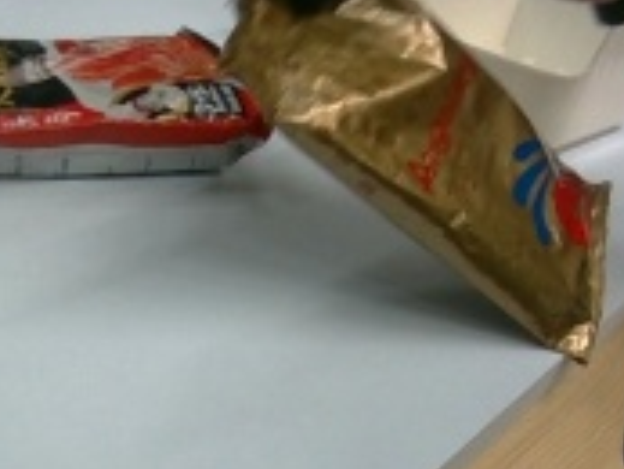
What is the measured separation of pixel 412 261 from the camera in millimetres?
356

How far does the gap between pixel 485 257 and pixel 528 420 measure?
63mm

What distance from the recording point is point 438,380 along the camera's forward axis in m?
0.286

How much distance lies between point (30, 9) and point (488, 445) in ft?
1.540

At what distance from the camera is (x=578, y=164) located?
1.609 feet

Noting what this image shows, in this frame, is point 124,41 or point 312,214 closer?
point 312,214

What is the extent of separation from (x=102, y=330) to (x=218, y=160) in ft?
0.430

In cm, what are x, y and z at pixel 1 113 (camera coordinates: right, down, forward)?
(-14.9, -5.9, 36.0)

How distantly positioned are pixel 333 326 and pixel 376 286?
0.124ft

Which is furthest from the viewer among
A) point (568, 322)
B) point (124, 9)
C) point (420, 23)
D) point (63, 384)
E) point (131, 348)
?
point (124, 9)

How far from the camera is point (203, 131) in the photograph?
36.5 cm

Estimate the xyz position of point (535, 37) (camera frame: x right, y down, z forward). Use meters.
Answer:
(0.151, -0.135, 0.586)

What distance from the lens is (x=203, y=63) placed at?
0.417 meters

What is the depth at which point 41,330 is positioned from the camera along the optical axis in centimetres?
26.2

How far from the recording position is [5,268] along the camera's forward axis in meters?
0.288

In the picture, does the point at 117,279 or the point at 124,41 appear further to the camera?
the point at 124,41

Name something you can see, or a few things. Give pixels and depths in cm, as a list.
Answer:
- pouch (427,146): 28.8 cm

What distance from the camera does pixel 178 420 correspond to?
240mm
